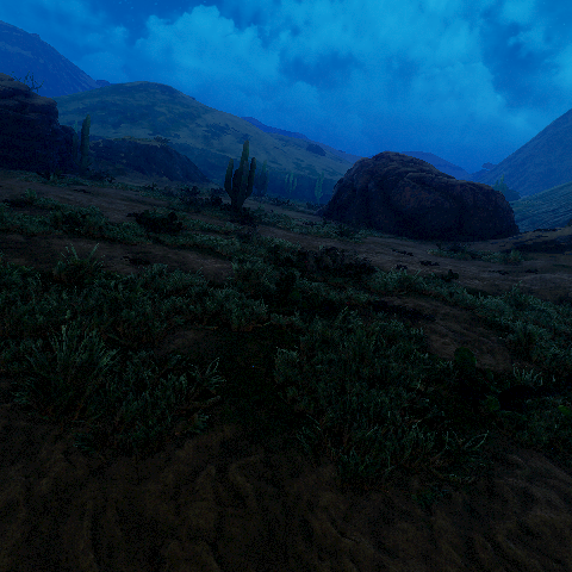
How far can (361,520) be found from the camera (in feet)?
6.52

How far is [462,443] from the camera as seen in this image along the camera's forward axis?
9.03ft

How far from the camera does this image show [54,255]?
5.50 m

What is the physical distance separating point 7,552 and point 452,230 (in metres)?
19.7

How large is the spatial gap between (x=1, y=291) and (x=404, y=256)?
1061cm

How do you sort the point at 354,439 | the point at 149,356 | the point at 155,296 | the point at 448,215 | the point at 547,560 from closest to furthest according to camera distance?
the point at 547,560, the point at 354,439, the point at 149,356, the point at 155,296, the point at 448,215

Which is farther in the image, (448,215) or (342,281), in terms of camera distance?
(448,215)

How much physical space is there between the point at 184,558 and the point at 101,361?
123 centimetres

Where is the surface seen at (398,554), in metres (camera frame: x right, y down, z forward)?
(0.51, 1.21, 1.84)

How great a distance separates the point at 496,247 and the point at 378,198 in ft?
23.0

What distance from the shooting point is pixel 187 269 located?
19.8ft

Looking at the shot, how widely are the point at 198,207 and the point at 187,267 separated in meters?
8.74

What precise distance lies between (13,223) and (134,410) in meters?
6.25

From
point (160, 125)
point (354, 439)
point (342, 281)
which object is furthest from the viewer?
point (160, 125)

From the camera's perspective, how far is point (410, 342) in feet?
14.6

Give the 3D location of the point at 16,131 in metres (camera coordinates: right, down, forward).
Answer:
(-13.60, -7.85, 18.63)

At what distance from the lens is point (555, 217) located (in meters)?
37.9

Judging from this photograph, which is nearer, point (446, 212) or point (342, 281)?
point (342, 281)

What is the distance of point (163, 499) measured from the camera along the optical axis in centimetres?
187

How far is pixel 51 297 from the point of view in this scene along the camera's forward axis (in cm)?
358

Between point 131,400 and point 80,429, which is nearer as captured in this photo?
point 80,429

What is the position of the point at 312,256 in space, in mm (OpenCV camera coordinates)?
(517, -599, 7345)

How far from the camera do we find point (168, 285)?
454cm
